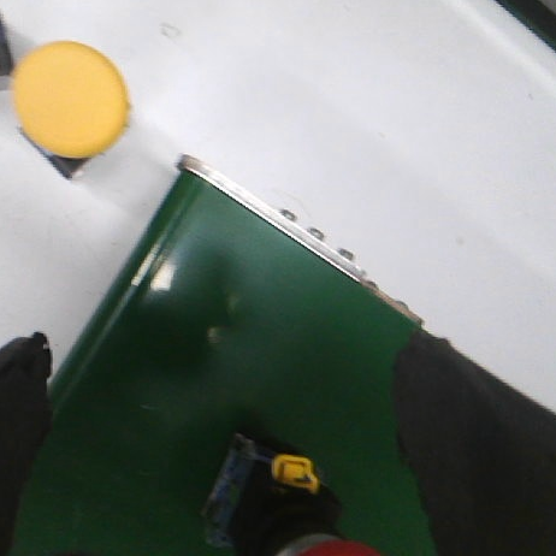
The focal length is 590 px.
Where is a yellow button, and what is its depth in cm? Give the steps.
Pixel: (70, 92)
Edge pixels: (52, 43), (89, 155)
Size in the image = sqrt((89 - 52)^2 + (155 - 43)^2) = 118 px
True size: about 3.9 cm
Distance = focal length * true size / size in the image = 590 * 3.9 / 118 = 19.5 cm
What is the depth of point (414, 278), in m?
0.311
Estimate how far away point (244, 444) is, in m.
0.219
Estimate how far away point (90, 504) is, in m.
0.208
